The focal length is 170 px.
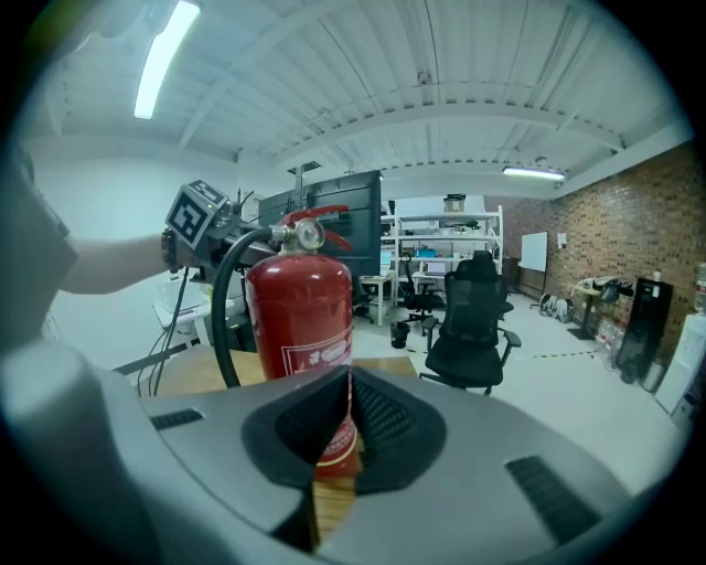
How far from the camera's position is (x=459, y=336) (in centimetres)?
120.1

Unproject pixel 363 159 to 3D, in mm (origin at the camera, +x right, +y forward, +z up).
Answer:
(229, 2709, 2248)

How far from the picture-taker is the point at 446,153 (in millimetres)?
2272

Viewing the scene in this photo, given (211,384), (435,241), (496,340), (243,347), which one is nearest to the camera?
(211,384)

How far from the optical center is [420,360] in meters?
1.598

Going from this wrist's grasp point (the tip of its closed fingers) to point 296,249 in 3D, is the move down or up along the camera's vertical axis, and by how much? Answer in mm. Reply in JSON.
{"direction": "up", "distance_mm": 86}

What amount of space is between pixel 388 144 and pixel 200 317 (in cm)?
326.7

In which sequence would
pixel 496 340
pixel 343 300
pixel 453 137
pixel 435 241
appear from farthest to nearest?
pixel 435 241
pixel 453 137
pixel 496 340
pixel 343 300

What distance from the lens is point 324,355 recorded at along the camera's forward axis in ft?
0.532

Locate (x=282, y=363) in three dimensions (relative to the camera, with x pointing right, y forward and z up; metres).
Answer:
(-0.070, 0.153, -0.086)

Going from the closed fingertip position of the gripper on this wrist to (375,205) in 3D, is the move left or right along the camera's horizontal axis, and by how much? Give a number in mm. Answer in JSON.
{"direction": "right", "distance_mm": 160}

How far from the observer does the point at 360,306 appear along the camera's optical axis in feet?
9.784

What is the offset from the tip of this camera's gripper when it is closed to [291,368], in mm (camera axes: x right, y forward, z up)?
(-54, 46, -37)

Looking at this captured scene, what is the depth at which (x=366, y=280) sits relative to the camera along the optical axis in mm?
2449

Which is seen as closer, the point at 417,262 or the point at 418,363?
the point at 418,363

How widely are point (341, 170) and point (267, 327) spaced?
357.8 cm

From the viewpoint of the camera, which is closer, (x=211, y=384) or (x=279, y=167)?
(x=211, y=384)

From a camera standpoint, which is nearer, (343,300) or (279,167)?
(343,300)

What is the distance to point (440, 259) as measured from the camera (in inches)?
108.05

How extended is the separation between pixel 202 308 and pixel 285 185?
257.5 cm

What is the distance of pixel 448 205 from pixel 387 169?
143.7 centimetres

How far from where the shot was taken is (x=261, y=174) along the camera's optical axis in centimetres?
231.3

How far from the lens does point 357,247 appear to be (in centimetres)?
106.3

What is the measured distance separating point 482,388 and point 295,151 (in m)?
3.737

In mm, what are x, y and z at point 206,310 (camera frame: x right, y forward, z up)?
(-1161, 1079, -249)

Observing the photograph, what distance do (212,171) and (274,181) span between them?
41.25 inches

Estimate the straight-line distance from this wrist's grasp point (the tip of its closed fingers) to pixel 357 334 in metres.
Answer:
2.250
